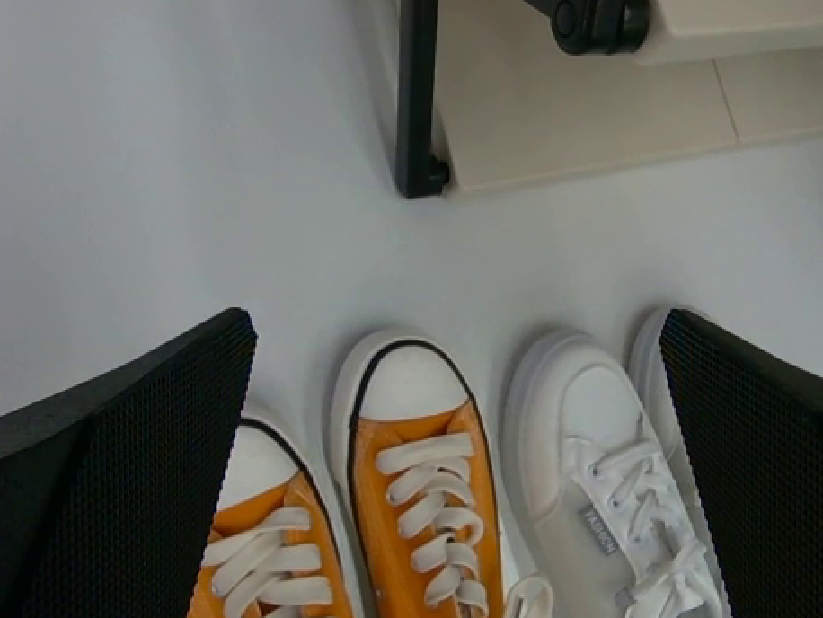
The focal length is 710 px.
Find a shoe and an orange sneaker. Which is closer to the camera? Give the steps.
Shoe: pixel (405, 435), depth ≈ 36.5 cm
Orange sneaker: pixel (268, 611), depth ≈ 32.1 cm
Compare the depths: 32.1 < 36.5
Closer to the camera: orange sneaker
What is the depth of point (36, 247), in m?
0.360
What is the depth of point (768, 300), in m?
0.532
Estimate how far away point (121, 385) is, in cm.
10.3
